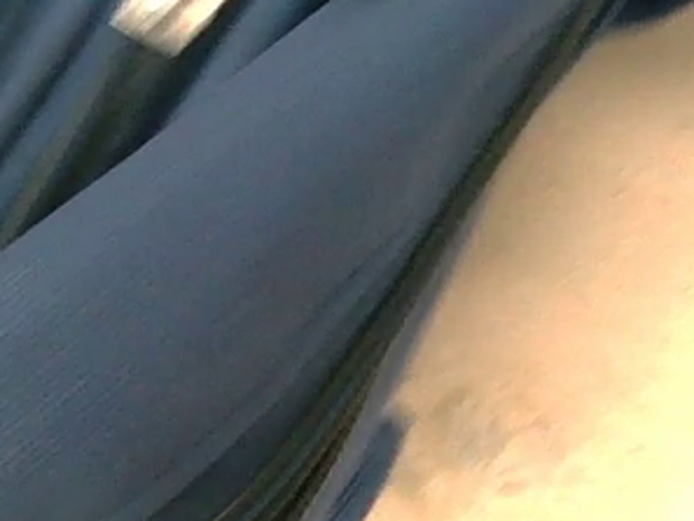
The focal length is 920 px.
The estimated depth of the spot at pixel (664, 176) from the camera is 20.2 cm.
The distance from the camera to the spot at pixel (220, 449) is 10.2 cm.
The 3D distance between the spot at pixel (515, 431) and the spot at pixel (454, 433) comes to 1.5 cm.
The range from the camera to the spot at pixel (543, 501) is 21.1 cm.
The range from the camera to the spot at pixel (477, 230) is 22.2 cm.
The spot at pixel (515, 431) sits 21.6 cm from the camera.
Looking through the camera, the spot at pixel (477, 410) is about 22.1 cm away.
